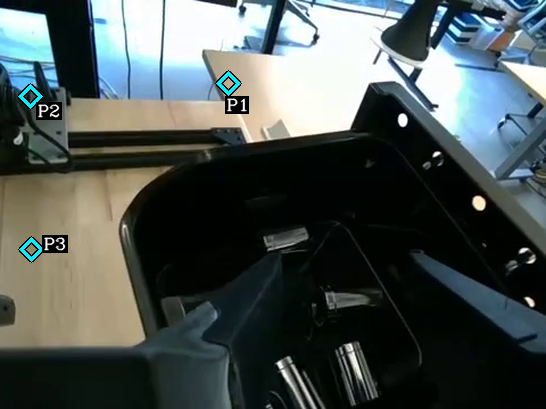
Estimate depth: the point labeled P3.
52.1 centimetres.
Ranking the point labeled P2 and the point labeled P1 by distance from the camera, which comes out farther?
The point labeled P1.
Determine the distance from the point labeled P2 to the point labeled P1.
49.2 centimetres.
